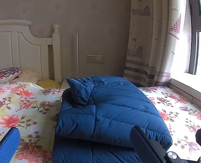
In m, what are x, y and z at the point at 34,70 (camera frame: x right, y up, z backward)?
(-0.656, 0.116, -1.224)

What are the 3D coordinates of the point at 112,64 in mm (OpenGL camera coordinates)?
(124, 176, -1406)

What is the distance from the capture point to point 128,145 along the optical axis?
226 millimetres

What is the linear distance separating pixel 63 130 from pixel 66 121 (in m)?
0.017

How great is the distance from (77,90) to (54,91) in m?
0.303

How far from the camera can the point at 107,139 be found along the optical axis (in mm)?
218

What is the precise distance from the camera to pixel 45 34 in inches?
46.72

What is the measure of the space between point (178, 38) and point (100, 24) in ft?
2.691

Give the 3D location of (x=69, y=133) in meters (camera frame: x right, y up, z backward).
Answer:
(-0.050, -0.088, -0.211)

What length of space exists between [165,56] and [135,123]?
601 mm

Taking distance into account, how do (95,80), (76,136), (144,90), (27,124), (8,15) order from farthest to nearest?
(8,15) → (144,90) → (95,80) → (27,124) → (76,136)

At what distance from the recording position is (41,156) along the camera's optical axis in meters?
0.241

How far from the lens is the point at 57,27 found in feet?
3.789

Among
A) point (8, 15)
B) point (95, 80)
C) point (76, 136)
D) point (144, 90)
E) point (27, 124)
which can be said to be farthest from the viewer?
point (8, 15)

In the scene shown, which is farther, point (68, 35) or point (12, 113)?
point (68, 35)

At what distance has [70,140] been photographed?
24.1 centimetres

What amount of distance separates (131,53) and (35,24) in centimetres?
95.8

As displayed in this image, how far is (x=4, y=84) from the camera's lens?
0.507m

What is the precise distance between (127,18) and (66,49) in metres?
0.721

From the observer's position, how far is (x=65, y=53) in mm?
1276

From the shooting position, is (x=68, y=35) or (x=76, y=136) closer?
(x=76, y=136)

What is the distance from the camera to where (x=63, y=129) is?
0.209 m
